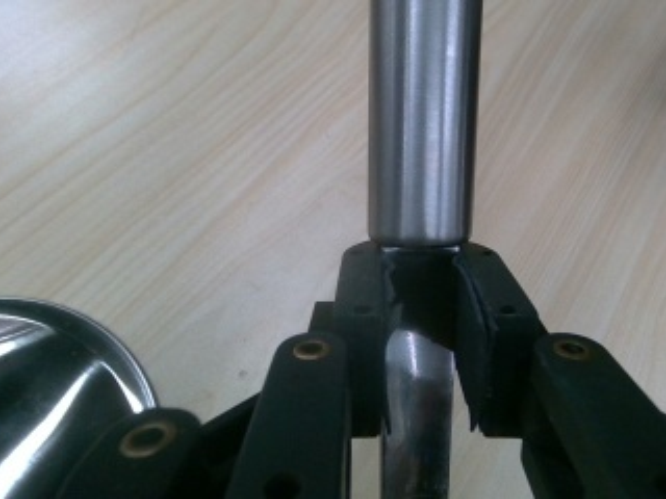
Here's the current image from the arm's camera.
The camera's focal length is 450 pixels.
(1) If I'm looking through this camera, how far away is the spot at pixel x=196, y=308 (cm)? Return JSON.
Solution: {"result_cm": 20.3}
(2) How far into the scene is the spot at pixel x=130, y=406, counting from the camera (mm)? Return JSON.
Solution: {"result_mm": 185}
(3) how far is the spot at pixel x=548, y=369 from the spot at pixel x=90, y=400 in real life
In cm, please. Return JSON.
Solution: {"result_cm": 17.8}
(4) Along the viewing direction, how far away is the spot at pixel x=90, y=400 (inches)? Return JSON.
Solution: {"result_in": 7.3}
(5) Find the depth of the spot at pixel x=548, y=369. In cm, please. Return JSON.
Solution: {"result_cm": 6.6}
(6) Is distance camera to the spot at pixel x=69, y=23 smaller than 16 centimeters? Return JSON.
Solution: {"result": false}
